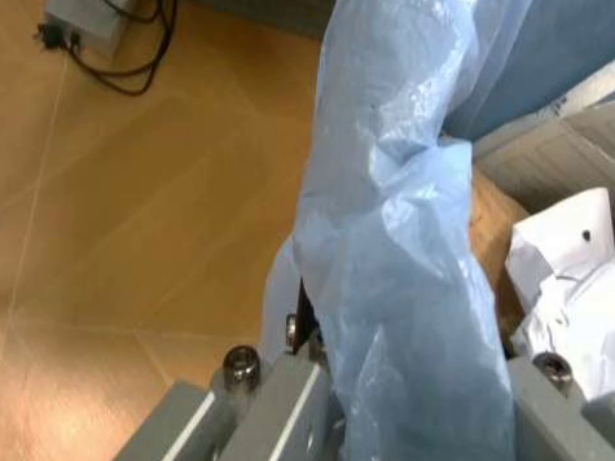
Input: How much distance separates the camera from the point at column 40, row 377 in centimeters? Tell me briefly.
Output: Roughly 73.9 cm from the viewpoint.
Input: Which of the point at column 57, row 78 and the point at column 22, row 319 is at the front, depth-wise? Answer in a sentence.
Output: The nearer one is the point at column 22, row 319.
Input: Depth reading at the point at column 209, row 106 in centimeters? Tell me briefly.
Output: Roughly 96.7 cm from the viewpoint.
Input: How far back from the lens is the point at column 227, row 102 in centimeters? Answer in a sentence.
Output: The depth is 98.1 cm.
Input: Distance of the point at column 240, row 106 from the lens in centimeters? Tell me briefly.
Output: 98.7 cm, roughly.
